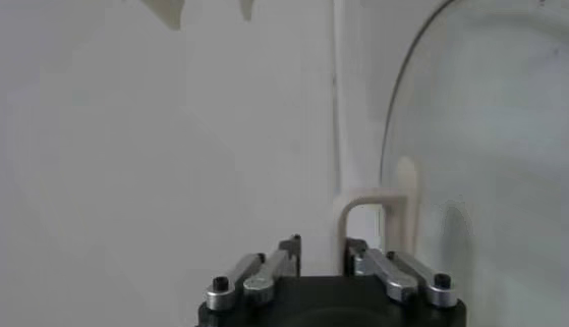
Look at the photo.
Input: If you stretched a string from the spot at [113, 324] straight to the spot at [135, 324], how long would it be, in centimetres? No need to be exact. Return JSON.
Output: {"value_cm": 4}
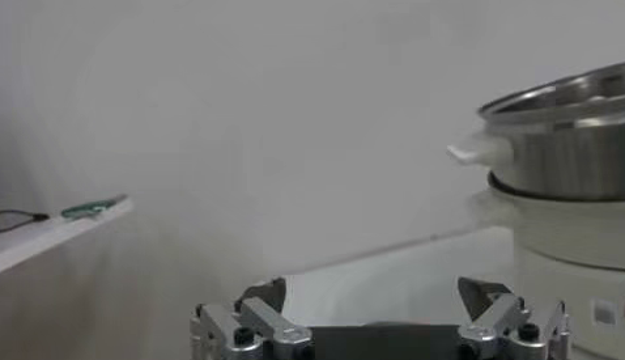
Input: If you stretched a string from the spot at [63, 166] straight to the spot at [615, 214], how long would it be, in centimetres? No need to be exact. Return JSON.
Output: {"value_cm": 84}
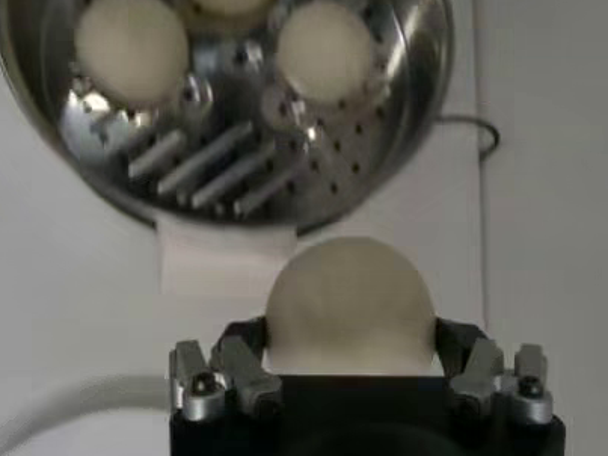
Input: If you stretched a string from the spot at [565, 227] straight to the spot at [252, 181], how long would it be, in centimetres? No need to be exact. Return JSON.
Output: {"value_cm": 40}
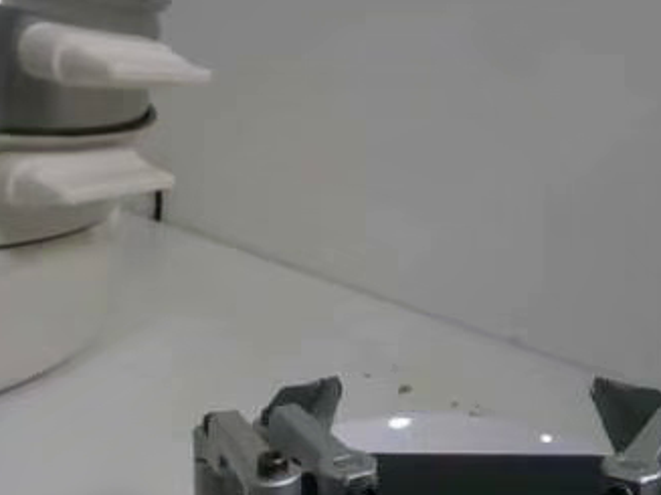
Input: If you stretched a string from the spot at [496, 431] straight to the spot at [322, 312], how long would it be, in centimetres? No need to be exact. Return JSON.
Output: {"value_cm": 22}
